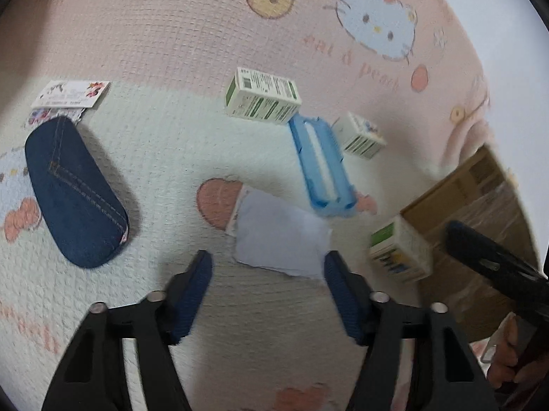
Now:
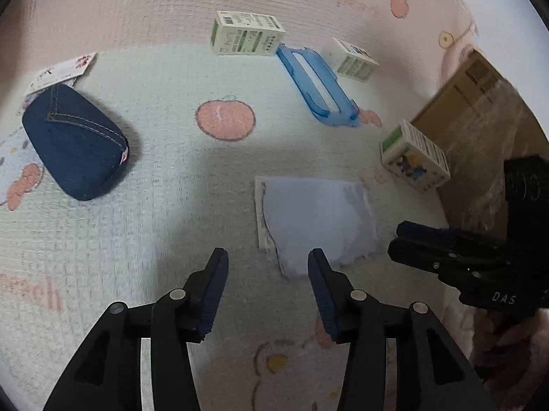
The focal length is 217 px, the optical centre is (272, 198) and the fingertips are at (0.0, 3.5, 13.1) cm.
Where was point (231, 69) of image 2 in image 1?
[240, 138]
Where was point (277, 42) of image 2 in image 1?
[292, 112]
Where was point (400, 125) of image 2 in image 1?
[393, 222]
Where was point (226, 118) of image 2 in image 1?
[226, 202]
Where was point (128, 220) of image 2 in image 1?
[124, 296]
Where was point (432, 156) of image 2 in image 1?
[418, 254]
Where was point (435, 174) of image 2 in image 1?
[416, 271]
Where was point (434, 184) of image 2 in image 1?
[413, 279]
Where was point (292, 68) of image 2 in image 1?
[300, 145]
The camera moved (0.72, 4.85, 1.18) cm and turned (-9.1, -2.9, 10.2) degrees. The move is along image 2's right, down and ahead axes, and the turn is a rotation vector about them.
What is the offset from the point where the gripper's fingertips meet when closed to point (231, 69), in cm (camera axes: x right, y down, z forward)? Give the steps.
Same point in image 1: (240, 138)
Lens distortion: too large to triangulate
Depth by eye ≈ 20.4 cm
Right of the camera ≈ -4.5 cm
Down from the camera ≈ -14.1 cm
Offset = (right, down, depth) − fingertips = (-4.5, -14.1, 20.4) − (0.0, 3.5, 13.1) = (-4.5, -17.6, 7.3) cm
Between the fingers? no
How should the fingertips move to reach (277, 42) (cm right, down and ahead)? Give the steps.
Same point in image 1: (292, 112)
Lens distortion: too large to triangulate
Depth by eye ≈ 21.9 cm
Right of the camera ≈ 0.6 cm
Down from the camera ≈ -19.5 cm
Offset = (right, down, depth) − fingertips = (0.6, -19.5, 21.9) − (0.0, 3.5, 13.1) = (0.6, -23.0, 8.8) cm
Between the fingers? no
